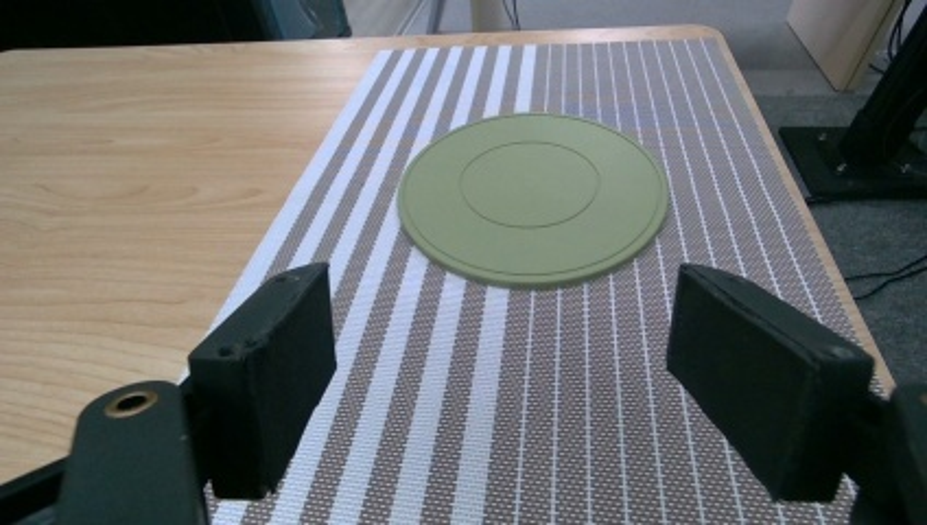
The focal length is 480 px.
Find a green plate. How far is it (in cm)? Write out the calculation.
Location: (532, 200)
Opposite edges: (399, 201), (667, 201)
Size in the image = 667 − 399 = 268 px
Actual size ≈ 15.6 cm
Distance = focal length × actual size ÷ size in the image = 480 × 15.6 ÷ 268 = 27.9 cm
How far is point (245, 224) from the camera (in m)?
0.30
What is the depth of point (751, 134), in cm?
30.8
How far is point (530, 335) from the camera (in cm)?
22.1
